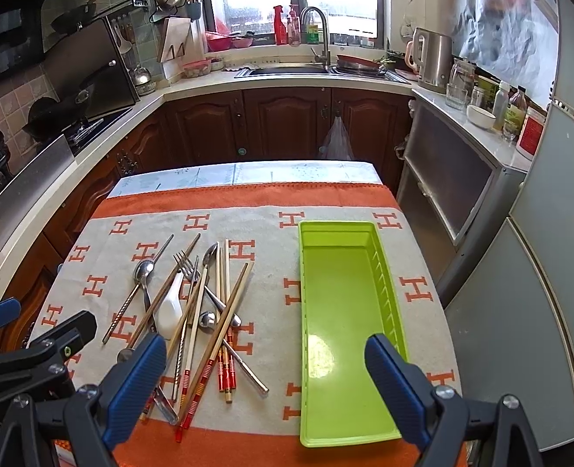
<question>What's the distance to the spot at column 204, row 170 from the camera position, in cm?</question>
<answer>approx. 61.9 cm</answer>
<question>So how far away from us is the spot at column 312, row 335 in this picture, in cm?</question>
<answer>approx. 31.5 cm</answer>
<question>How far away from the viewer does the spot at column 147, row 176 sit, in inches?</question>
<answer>approx. 24.7 in</answer>
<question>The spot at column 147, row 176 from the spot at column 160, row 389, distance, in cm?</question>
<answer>approx. 55.2 cm</answer>
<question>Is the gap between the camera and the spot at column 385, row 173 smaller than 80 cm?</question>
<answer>no</answer>
